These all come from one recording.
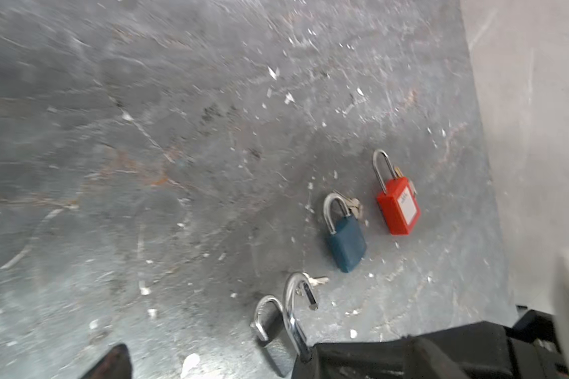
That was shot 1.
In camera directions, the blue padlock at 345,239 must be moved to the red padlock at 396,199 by 63 mm right, 29 mm up and 54 mm forward.
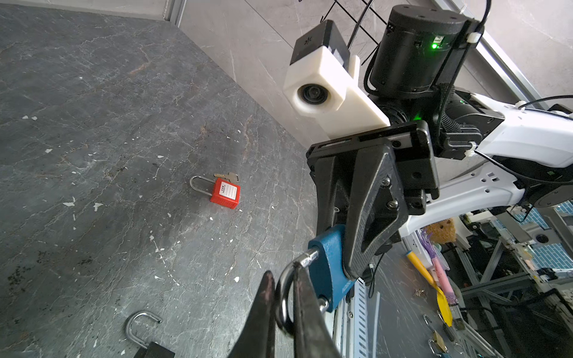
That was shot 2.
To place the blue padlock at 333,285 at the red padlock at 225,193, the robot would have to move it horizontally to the left in the image.
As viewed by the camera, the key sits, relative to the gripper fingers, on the left.
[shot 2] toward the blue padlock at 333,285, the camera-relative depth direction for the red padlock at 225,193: closer
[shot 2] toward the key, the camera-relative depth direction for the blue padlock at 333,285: farther
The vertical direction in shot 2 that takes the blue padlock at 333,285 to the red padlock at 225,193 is up.
